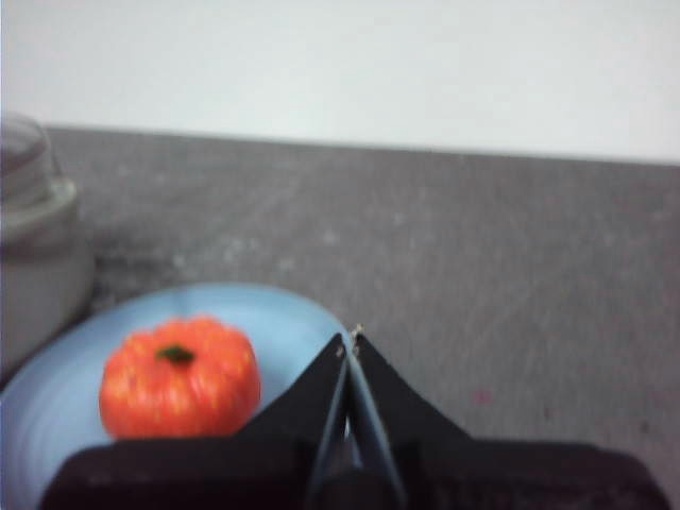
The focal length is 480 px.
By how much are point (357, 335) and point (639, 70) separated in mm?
576

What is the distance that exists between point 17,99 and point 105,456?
1098 millimetres

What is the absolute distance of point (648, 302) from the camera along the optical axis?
0.38 meters

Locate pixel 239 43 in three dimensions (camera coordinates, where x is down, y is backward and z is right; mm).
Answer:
(-332, -758, -172)

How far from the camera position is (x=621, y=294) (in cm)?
38.9

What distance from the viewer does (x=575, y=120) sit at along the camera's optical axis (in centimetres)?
69.4

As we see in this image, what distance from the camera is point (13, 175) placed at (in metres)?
0.28

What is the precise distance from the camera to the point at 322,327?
33.0 cm

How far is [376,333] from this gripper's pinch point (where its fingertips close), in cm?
22.3

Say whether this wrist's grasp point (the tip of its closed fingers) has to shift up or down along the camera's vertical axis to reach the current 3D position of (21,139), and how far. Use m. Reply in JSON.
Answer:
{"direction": "up", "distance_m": 0.111}

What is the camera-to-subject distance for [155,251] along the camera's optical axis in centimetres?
46.6

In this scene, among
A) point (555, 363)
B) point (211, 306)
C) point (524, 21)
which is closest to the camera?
point (555, 363)

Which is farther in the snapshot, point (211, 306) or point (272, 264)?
point (272, 264)

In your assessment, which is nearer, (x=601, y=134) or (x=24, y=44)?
(x=601, y=134)

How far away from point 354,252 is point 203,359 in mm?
235

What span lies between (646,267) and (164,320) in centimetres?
40.8

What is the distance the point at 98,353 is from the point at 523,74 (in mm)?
635

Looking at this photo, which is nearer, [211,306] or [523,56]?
[211,306]

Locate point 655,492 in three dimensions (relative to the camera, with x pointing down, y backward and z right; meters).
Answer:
(0.027, -0.054, 0.035)

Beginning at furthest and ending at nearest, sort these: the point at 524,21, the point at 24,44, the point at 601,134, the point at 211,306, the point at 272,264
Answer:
the point at 24,44, the point at 601,134, the point at 524,21, the point at 272,264, the point at 211,306

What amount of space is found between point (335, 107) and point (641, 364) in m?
0.59

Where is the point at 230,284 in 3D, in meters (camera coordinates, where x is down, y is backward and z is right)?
(0.027, -0.415, -0.103)

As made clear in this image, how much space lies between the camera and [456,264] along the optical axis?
437 millimetres

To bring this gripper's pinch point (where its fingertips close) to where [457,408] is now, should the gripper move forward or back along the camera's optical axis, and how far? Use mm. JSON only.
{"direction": "forward", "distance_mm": 156}

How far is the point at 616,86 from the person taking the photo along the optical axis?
2.164ft

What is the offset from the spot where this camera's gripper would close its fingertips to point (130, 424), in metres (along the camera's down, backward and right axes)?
(0.056, -0.096, -0.104)

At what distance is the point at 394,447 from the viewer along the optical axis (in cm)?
7.4
